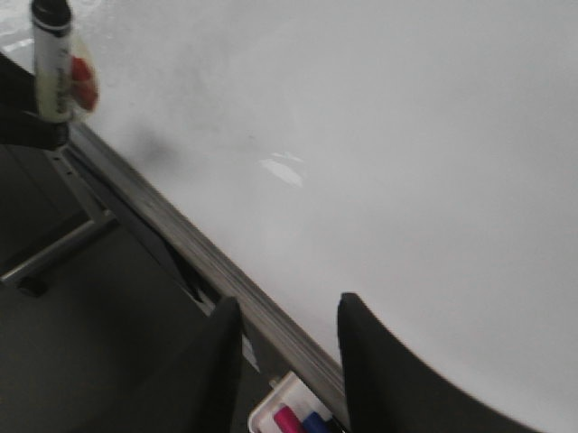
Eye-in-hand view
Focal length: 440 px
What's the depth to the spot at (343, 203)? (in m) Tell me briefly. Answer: Roughly 0.232 metres.
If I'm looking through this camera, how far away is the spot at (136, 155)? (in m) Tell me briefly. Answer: 0.315 metres or so.
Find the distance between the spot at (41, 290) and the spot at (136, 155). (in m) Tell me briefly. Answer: Looks like 1.147 metres.
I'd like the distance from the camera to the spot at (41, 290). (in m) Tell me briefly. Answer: 1.257 metres, roughly.
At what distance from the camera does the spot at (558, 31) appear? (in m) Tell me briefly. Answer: Somewhere near 0.182 metres.
